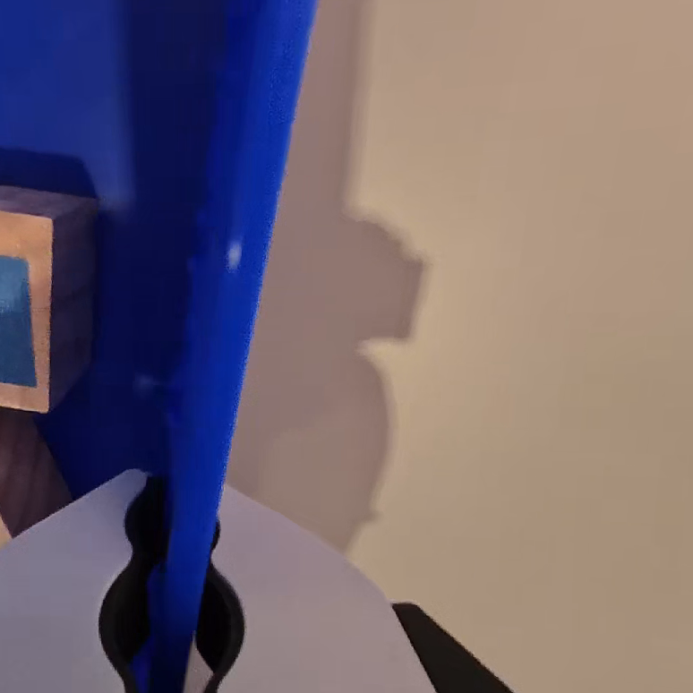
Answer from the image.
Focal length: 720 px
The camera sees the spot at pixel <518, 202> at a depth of 18 centimetres.
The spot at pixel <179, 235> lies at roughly 16 centimetres from the camera.
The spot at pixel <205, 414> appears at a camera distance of 9 centimetres.
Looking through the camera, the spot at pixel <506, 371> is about 19 centimetres away.
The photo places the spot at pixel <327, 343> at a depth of 19 centimetres.
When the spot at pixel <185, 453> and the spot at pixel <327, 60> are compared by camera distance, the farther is the spot at pixel <327, 60>.
